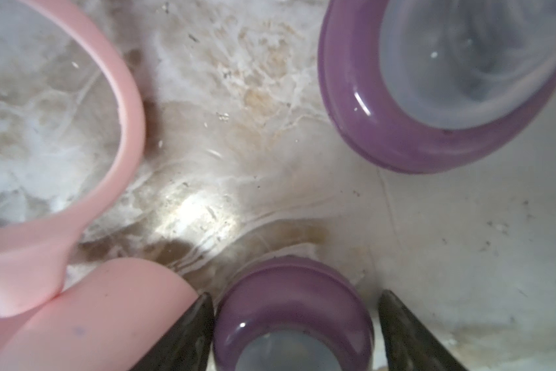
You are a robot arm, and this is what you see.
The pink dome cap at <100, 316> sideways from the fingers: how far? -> Left: 68 mm.
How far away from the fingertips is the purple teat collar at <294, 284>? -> ~23 mm.
